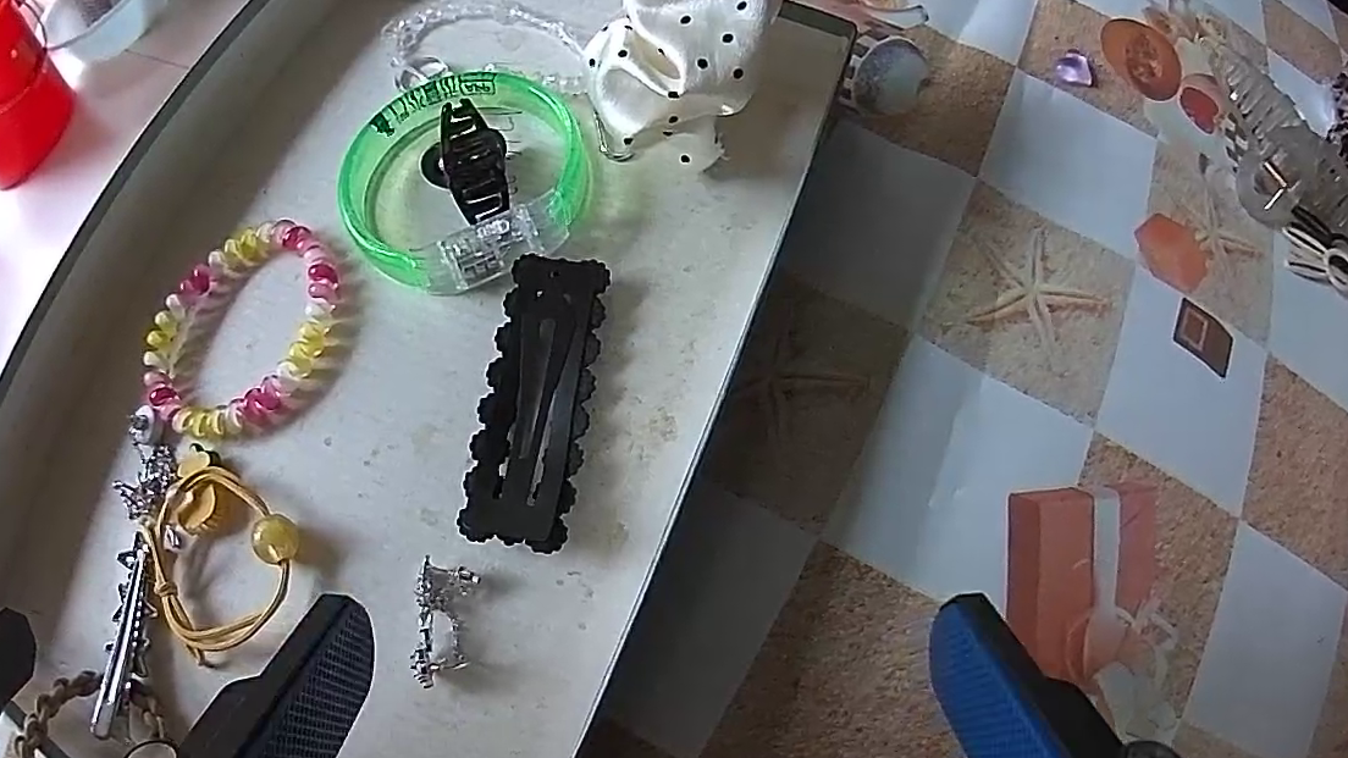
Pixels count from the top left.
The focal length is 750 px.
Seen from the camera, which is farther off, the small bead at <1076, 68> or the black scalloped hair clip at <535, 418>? The small bead.
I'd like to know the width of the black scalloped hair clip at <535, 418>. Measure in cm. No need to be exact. 3 cm.
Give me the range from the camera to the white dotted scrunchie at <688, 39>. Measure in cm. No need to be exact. 17 cm.
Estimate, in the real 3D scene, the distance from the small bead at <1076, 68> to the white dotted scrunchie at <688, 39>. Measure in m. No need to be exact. 0.18 m.
